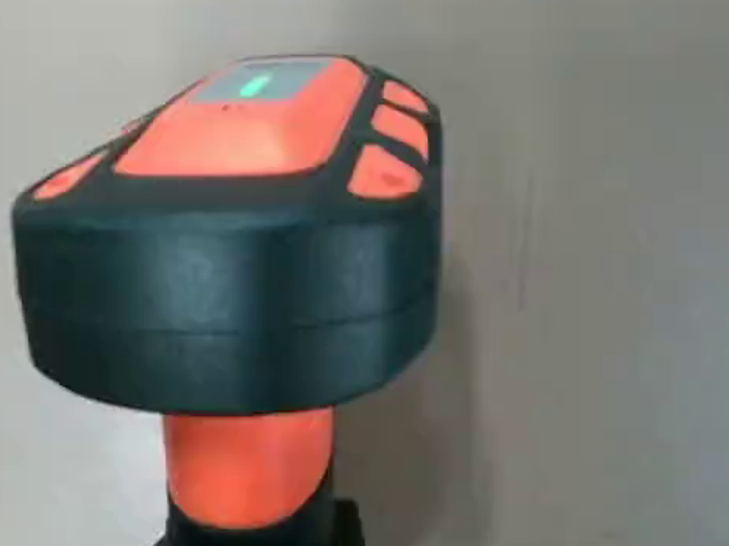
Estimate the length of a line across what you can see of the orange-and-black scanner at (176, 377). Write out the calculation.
Real span ≈ 4.8 cm
Edges: (50, 377), (392, 377)
Span in pixels = 392 - 50 = 342 px
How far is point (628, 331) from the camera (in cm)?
20.1
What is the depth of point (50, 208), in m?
0.08
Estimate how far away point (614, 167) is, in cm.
19.2
